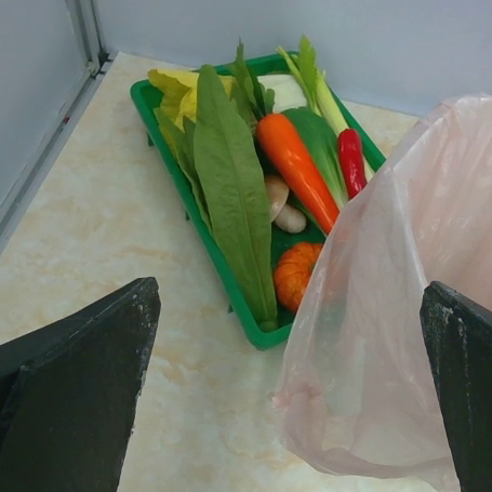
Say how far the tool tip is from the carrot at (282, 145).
~14.5 inches
